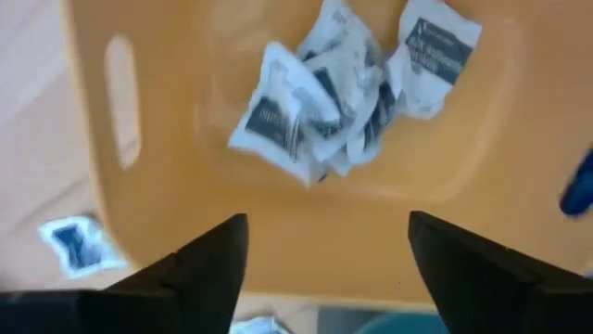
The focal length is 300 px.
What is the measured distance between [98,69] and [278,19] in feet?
0.28

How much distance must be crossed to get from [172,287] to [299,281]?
8.8 centimetres

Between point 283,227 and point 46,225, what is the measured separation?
0.16m

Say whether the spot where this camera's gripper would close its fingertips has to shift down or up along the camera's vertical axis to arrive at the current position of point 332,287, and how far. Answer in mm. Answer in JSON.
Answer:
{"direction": "down", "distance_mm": 35}

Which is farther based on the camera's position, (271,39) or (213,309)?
(271,39)

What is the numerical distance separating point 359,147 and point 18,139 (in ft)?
0.63

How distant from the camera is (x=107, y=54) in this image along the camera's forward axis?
91 mm

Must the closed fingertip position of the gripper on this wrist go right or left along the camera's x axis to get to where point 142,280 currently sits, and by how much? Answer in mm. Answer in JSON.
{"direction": "left", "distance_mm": 42}

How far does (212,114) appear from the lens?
16.6 centimetres

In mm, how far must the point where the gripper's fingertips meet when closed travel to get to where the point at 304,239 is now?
59

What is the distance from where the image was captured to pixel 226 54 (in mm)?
152

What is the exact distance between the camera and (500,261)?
6.7 cm

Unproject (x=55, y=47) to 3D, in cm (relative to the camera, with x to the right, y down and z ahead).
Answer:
(-12.3, -6.1, 14.9)

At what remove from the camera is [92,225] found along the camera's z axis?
199mm

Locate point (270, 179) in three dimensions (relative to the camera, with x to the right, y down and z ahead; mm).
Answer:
(-18, 6, 185)

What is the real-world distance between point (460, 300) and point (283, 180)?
0.404 ft

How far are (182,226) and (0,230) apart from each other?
15.5 cm

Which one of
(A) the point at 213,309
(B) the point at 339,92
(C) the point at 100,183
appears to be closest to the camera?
(A) the point at 213,309

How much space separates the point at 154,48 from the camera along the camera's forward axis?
11.6cm

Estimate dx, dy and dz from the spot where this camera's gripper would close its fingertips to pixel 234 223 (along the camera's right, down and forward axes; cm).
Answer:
(-3.0, -0.2, -1.6)

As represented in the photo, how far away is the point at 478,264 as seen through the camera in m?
0.07

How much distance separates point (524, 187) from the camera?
0.523 ft

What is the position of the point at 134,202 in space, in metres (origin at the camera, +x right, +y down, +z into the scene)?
(-0.066, 0.013, 0.120)

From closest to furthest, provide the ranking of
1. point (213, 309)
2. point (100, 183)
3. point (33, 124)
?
point (213, 309)
point (100, 183)
point (33, 124)

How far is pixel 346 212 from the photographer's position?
0.19 meters

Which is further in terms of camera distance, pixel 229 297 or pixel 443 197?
pixel 443 197
